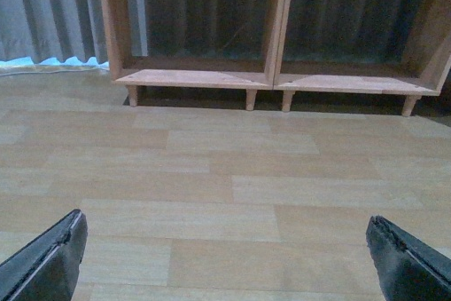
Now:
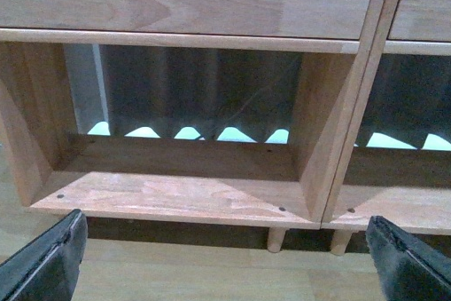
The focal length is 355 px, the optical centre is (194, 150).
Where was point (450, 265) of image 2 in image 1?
on the gripper
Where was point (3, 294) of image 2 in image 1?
on the gripper
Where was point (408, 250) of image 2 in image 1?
on the gripper
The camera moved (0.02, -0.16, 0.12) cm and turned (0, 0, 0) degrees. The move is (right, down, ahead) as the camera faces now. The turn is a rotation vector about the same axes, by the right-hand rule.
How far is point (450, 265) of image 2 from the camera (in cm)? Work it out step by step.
Match in image 1: it moves with the camera, so can't triangulate
Estimated depth ≈ 7.8 cm
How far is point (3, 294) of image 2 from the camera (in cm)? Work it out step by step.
Match in image 1: it moves with the camera, so can't triangulate
Estimated depth ≈ 6.7 cm
